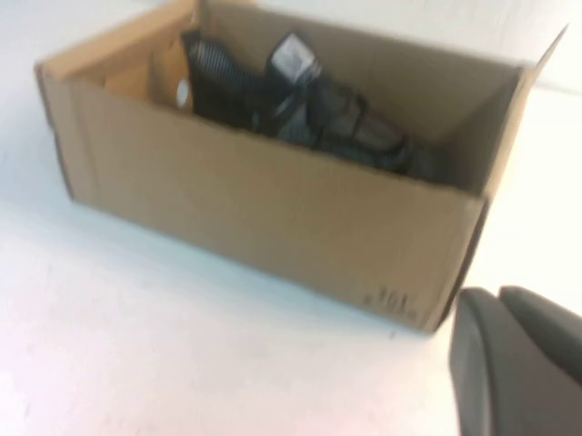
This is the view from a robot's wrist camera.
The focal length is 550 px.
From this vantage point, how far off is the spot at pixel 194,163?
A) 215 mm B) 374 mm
B
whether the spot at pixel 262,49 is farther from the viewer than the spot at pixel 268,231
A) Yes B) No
A
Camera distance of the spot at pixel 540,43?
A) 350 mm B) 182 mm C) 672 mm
C
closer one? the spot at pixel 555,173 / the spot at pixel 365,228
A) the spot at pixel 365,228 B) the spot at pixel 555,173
A
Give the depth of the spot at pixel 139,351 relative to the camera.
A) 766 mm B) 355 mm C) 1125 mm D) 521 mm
B
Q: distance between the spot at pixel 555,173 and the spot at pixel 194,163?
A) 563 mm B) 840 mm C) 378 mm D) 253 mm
C
